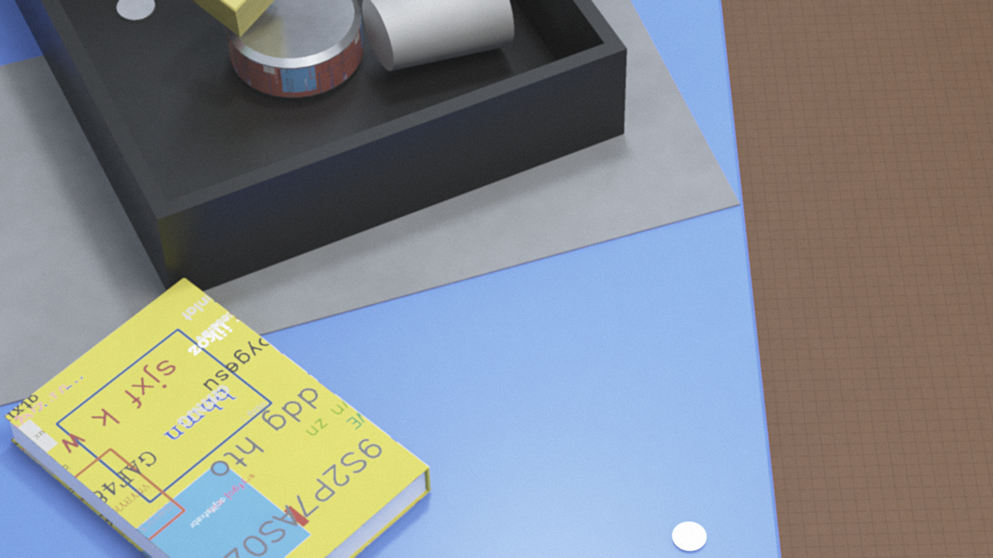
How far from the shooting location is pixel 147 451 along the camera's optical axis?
54.13 inches

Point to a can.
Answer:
[299, 47]

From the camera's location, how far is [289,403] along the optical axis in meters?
1.394

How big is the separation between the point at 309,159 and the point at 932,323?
1071 millimetres

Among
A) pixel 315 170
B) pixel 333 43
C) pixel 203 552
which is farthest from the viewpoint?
pixel 333 43

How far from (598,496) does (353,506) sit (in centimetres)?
13.7

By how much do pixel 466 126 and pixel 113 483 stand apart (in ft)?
0.987

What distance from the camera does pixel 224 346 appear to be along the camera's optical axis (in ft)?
4.660

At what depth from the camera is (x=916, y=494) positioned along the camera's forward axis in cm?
224.7

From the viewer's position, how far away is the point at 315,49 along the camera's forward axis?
1549 millimetres

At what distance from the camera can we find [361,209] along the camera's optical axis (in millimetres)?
1489

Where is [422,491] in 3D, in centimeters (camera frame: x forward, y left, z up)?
(138.1, 4.1, -11.8)

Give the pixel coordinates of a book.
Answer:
(215, 442)

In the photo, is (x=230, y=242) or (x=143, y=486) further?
(x=230, y=242)

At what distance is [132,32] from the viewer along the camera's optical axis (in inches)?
63.43

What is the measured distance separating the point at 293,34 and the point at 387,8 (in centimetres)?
6.4

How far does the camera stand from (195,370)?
1410 millimetres

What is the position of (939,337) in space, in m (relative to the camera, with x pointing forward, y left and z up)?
(2.359, -0.418, -0.055)

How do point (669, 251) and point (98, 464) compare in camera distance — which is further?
point (669, 251)
